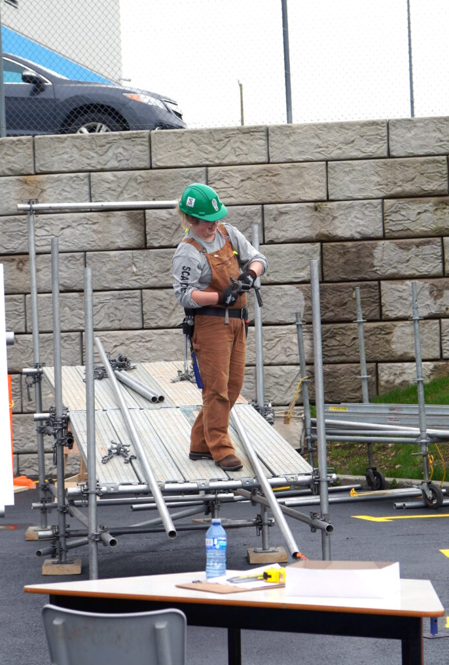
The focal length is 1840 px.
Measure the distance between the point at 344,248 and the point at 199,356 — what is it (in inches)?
408

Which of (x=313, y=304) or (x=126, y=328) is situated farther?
(x=126, y=328)

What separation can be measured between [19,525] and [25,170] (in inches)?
241

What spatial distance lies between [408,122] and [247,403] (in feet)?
25.7

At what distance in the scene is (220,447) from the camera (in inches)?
497

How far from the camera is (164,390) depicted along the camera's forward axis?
15797mm

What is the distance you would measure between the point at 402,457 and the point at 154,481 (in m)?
9.23

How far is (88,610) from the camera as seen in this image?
22.1ft

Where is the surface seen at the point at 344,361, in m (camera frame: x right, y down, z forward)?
(1.47, 0.35, 22.55)

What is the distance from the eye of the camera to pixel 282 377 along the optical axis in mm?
22375

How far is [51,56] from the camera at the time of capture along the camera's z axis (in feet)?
81.5

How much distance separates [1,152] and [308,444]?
561 cm

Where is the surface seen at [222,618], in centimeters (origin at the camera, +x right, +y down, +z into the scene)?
(-1, 100, 643)

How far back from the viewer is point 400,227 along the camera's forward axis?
882 inches

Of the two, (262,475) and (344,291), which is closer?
(262,475)

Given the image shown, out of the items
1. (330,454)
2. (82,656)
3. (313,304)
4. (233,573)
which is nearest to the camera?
(82,656)

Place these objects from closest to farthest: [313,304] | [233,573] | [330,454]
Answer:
[233,573]
[313,304]
[330,454]

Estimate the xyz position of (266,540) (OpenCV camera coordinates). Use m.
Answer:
(0.32, 1.59, 14.15)

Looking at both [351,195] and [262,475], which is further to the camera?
[351,195]

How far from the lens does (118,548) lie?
15601mm

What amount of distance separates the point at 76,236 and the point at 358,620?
16.8m

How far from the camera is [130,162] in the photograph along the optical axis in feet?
74.4

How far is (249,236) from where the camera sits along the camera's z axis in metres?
22.5
